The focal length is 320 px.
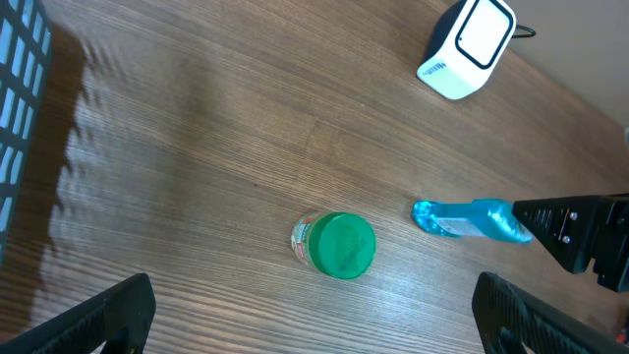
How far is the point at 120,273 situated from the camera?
0.311 meters

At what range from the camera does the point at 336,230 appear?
1.021 feet

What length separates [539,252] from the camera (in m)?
0.550

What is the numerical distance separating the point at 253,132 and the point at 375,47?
0.729 ft

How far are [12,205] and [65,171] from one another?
0.047 meters

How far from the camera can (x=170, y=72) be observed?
34.5 cm

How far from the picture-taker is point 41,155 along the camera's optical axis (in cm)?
29.5

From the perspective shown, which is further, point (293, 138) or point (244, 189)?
point (293, 138)

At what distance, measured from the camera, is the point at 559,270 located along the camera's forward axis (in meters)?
0.568

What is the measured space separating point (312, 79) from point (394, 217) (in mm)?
217

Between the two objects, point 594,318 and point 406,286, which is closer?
point 406,286

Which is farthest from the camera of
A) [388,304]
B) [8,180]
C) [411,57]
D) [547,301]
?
[547,301]

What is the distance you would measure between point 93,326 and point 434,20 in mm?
570

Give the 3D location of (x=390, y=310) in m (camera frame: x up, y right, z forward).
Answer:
(-0.178, 0.101, 0.425)

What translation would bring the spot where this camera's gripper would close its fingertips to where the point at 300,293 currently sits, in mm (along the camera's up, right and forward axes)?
(-104, -17, 284)

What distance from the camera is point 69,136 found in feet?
1.000

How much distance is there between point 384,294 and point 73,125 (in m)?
0.405

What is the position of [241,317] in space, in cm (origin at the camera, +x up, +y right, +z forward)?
(-15.4, -8.2, 35.1)

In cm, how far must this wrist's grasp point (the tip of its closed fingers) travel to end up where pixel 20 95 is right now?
27.6

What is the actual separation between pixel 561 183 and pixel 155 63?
0.695 meters

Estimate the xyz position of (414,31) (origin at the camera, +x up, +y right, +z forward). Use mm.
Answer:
(223, 151, 485)

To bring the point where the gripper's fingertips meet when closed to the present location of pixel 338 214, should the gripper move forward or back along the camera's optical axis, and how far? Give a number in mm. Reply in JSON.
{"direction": "forward", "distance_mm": 221}

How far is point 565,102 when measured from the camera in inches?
24.35

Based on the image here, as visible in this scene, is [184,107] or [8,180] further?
[184,107]

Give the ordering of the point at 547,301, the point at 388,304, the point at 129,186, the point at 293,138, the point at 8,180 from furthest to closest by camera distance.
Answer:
the point at 547,301 > the point at 388,304 > the point at 293,138 > the point at 129,186 > the point at 8,180

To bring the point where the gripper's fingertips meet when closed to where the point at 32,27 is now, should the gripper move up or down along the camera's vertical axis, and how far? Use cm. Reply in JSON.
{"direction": "up", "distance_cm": 14.8}

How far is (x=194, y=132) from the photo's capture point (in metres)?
0.349
